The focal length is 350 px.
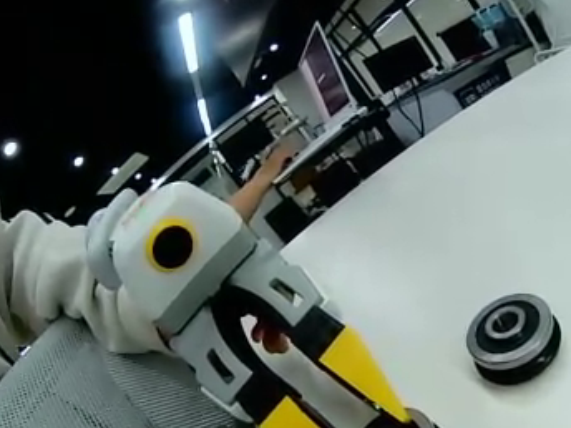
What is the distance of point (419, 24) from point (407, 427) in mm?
4567

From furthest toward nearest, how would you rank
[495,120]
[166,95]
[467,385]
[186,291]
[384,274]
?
[166,95], [495,120], [384,274], [186,291], [467,385]

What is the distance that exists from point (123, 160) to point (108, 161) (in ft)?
0.995

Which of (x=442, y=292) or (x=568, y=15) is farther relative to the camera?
(x=568, y=15)

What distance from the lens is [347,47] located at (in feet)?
15.906

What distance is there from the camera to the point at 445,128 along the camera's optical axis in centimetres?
63.7

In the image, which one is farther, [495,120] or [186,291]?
[495,120]

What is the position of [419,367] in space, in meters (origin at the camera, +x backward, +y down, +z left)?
(-0.164, 0.081, -0.069)

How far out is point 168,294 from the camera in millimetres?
159

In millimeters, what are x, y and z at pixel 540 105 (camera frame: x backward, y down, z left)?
(-408, -186, -355)

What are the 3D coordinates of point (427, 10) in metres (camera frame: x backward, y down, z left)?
(-3.436, -2.496, -1.414)

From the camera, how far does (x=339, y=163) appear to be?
3.712 meters

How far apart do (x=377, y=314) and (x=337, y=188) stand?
11.787ft

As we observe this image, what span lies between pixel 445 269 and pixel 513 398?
0.127 metres

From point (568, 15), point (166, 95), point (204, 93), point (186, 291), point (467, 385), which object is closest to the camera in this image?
point (467, 385)

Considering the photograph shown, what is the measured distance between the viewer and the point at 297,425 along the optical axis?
133mm

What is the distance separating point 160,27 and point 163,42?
0.280 metres

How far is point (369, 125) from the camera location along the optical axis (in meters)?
0.821

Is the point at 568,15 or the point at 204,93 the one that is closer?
the point at 568,15

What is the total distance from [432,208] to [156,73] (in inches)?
160.46

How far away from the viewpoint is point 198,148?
5512 mm

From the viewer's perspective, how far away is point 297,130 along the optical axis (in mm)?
4602

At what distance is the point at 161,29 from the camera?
9.760 feet
